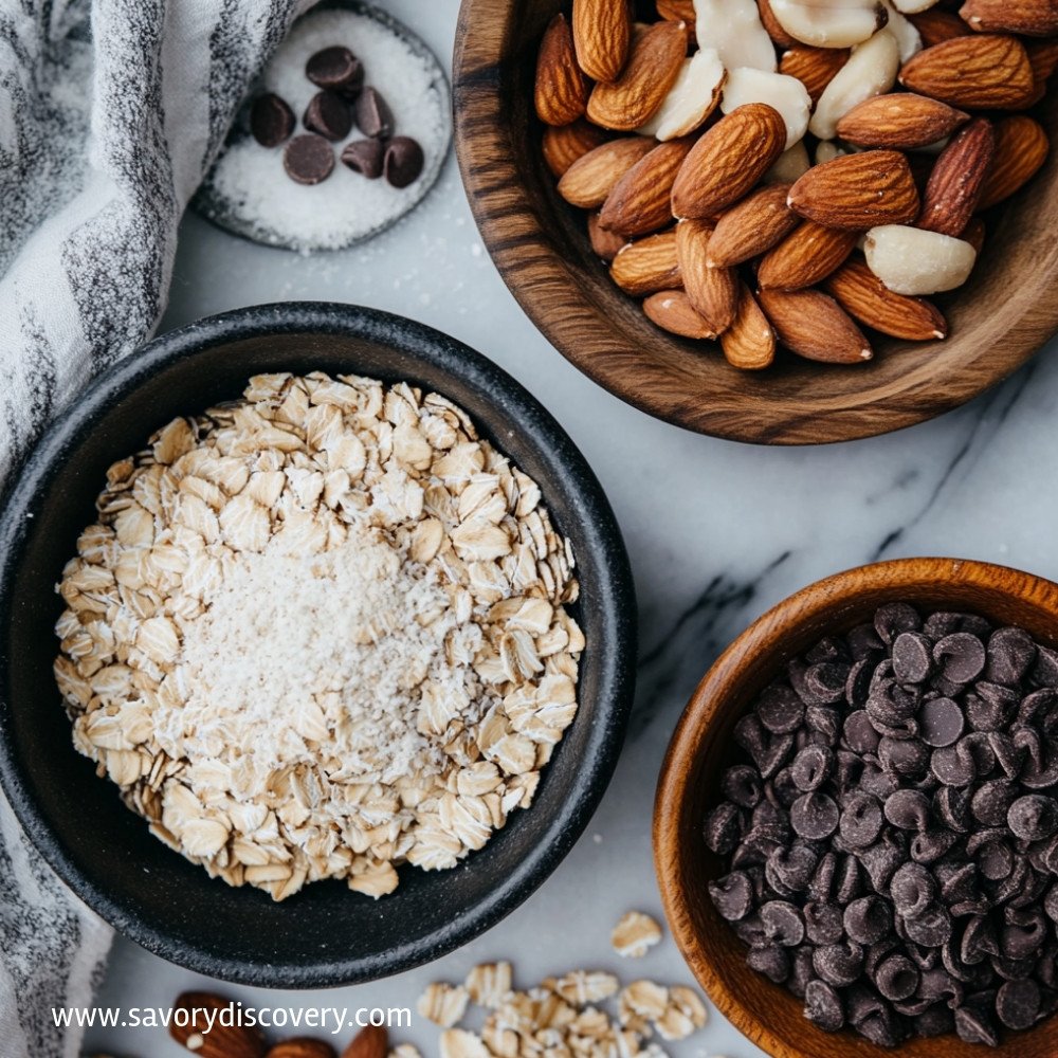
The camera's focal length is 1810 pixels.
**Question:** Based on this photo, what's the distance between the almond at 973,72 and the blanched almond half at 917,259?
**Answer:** 3.5 centimetres

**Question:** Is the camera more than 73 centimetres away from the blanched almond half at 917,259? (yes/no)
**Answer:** no

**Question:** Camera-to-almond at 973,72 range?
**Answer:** 32.7 centimetres

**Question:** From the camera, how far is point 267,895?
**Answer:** 35.2 centimetres

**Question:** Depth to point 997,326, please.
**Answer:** 32.7 centimetres

